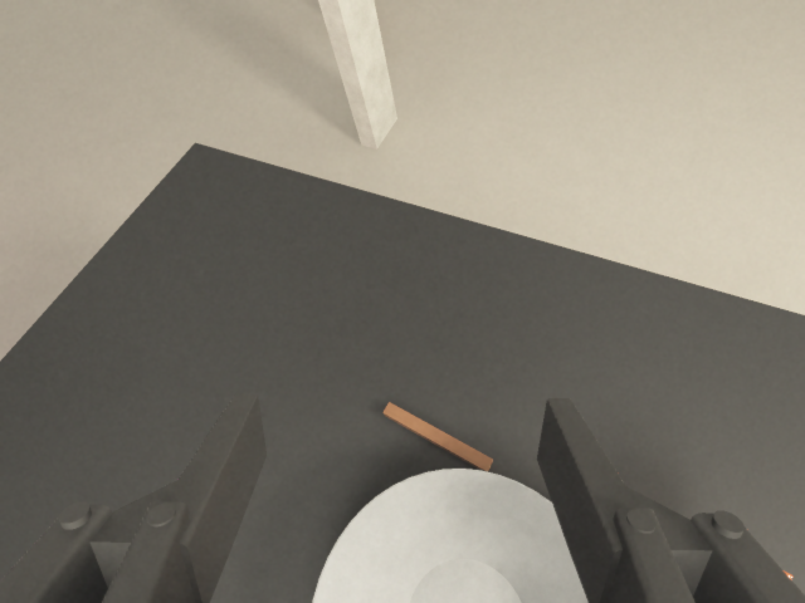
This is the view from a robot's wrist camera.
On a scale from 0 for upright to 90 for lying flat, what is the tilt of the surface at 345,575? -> About 46°.
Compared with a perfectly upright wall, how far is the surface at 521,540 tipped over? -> About 47°.
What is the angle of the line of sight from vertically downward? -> About 30°.
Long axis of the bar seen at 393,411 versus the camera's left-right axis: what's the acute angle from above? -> About 31°.
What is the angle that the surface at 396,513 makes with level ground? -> About 43°.
